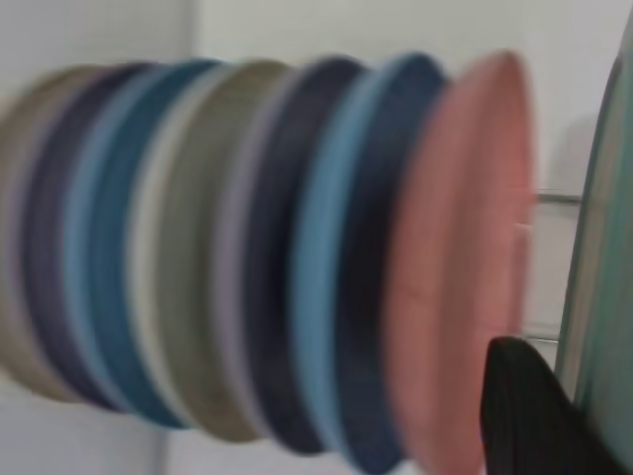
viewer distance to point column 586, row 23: 36.6 centimeters
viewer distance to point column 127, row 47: 47.6 centimeters
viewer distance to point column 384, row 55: 40.9 centimeters
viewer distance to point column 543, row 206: 37.5 centimeters
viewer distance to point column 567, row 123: 37.0 centimeters
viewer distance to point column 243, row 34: 44.4 centimeters
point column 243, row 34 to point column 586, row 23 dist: 23.0 centimeters
